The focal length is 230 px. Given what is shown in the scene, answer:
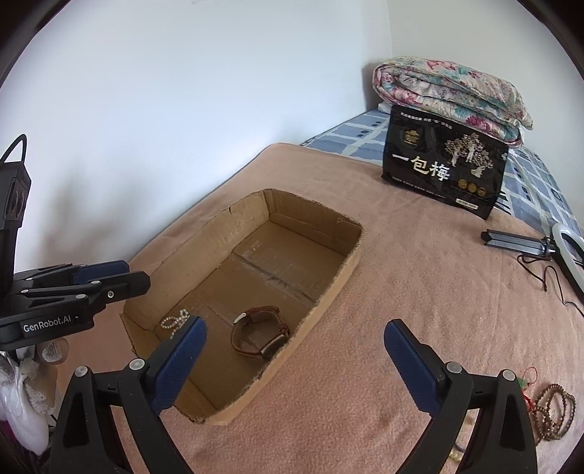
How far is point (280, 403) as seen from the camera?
174 millimetres

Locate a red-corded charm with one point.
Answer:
[527,384]

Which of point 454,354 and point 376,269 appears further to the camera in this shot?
point 376,269

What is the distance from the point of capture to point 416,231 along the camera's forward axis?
0.312m

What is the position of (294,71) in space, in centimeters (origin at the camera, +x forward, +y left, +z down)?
(51.3, -0.5, -46.6)

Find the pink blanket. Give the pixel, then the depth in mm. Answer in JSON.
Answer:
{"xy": [420, 277], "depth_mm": 255}

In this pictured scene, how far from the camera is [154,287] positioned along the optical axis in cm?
23.4

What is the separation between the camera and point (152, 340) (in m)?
0.214

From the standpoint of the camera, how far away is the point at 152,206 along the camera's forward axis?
376 millimetres

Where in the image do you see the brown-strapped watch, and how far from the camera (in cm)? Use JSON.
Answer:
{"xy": [260, 334], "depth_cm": 22.5}

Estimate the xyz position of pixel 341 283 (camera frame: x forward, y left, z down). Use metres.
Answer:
(0.236, -0.053, 0.049)

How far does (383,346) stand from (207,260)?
242mm

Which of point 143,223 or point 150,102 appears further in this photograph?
point 143,223

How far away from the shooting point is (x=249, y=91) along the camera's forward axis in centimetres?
44.5

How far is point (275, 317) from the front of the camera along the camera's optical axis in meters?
0.222

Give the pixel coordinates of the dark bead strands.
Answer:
(555, 411)

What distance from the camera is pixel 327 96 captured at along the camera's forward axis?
669 millimetres

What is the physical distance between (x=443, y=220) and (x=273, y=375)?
34.9 cm

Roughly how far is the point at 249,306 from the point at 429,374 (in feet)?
0.722

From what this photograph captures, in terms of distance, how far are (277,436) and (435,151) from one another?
18.32 inches

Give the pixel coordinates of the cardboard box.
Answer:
(339,281)

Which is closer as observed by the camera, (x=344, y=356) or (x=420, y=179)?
(x=344, y=356)
